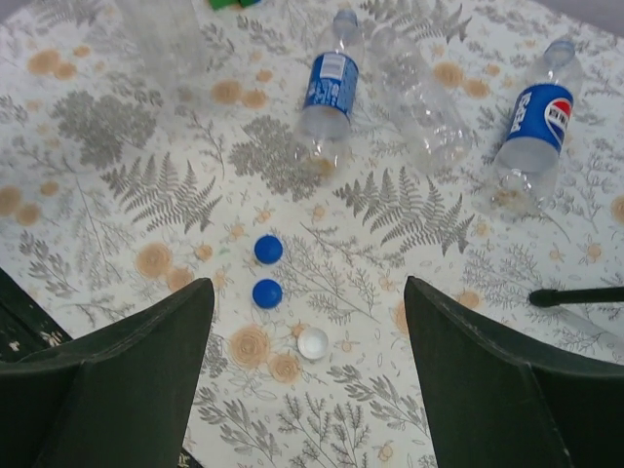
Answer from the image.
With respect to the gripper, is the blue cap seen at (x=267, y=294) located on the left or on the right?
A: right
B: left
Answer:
B
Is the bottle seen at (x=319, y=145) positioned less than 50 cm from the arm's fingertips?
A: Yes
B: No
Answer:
A
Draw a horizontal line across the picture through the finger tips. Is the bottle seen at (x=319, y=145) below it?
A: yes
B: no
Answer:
B
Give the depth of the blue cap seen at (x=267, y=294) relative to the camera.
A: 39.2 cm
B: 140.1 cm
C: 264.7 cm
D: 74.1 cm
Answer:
A
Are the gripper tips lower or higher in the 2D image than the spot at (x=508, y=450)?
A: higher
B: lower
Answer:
A
